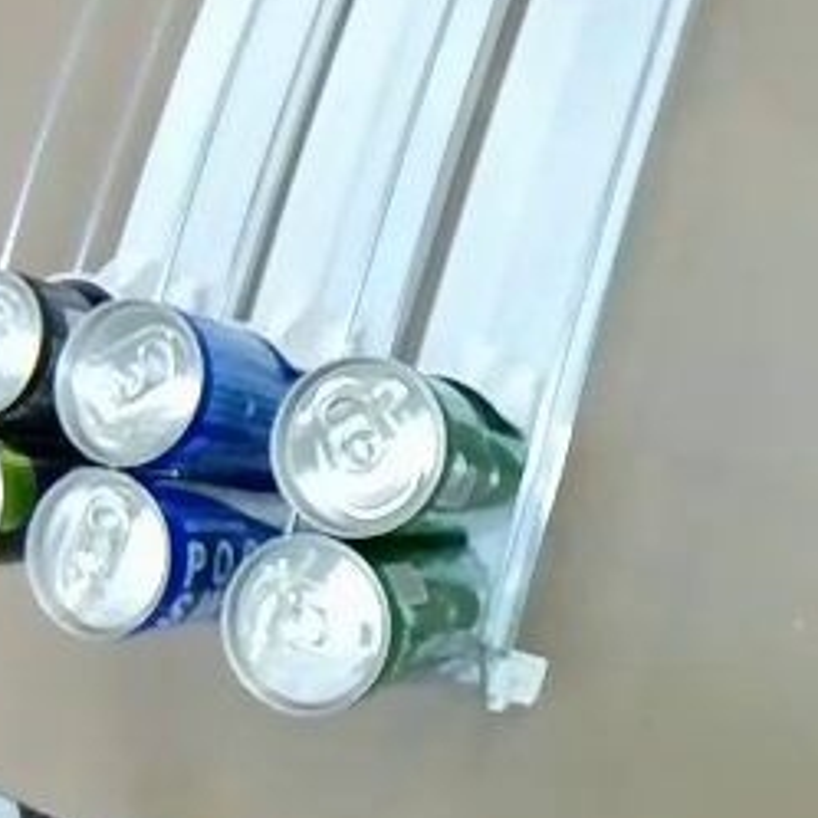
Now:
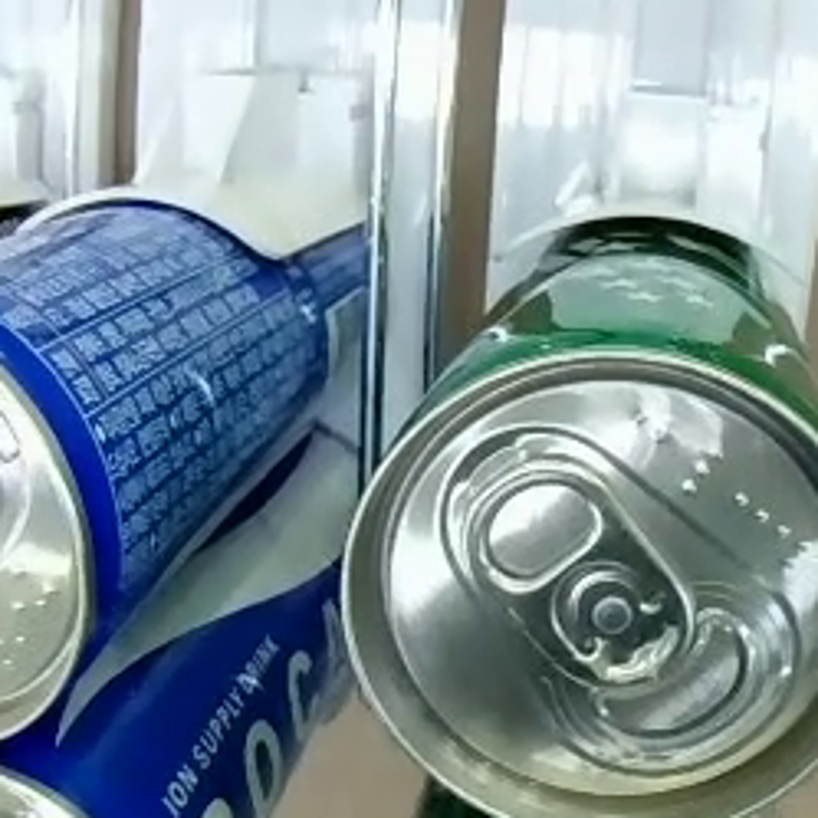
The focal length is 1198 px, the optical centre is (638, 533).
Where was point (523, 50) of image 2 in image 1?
[436, 329]
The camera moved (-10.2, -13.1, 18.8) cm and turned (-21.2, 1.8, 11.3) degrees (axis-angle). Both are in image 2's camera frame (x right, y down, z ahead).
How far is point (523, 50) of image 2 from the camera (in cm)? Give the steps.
In image 1: (436, 329)
Lens distortion: too large to triangulate
Depth by eye ≈ 21.6 cm
